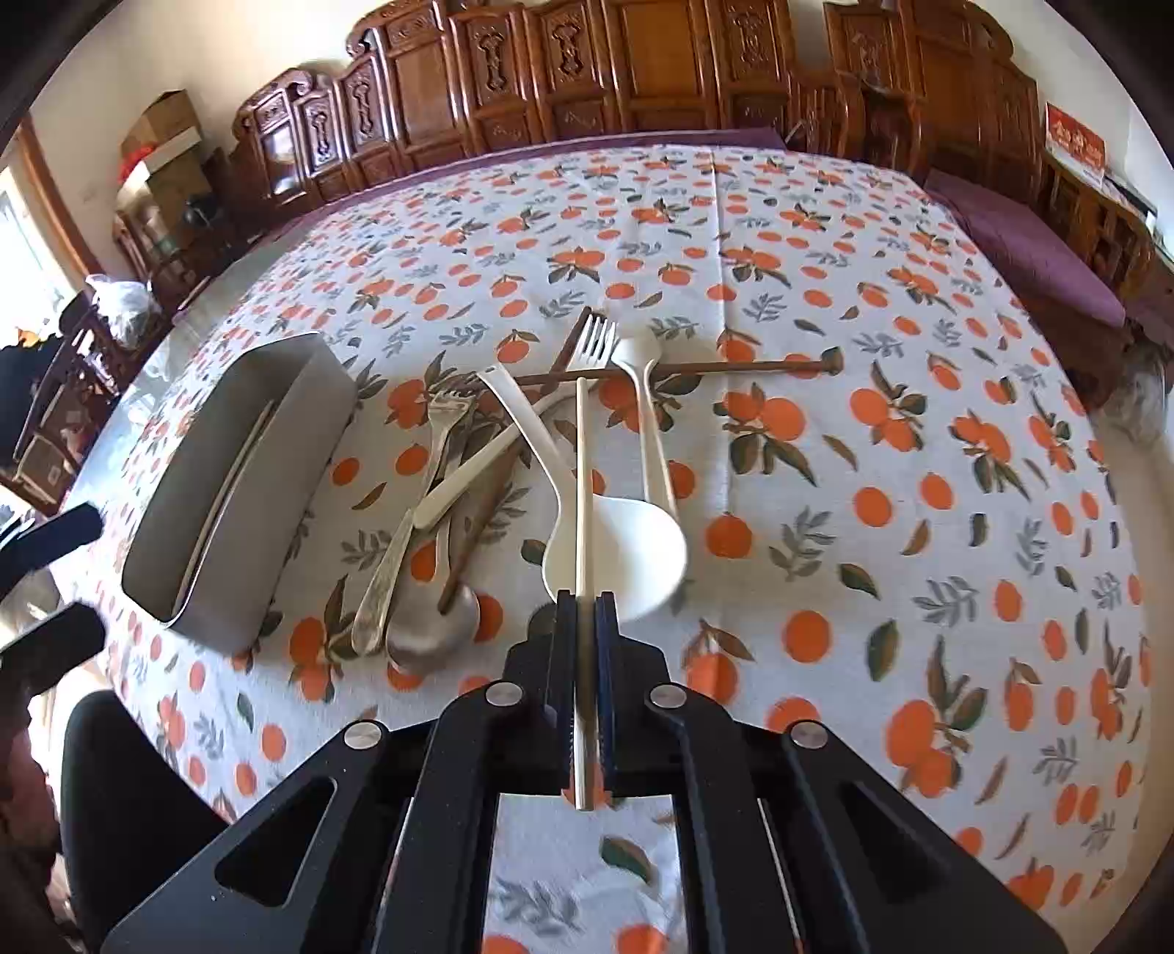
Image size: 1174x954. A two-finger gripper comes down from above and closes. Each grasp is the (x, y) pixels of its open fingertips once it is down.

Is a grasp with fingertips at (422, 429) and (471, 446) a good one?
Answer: Yes

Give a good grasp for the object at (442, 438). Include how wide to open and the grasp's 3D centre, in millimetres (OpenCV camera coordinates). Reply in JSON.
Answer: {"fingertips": [[412, 460], [497, 405]], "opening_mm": 55, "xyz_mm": [-71, -34, 238]}

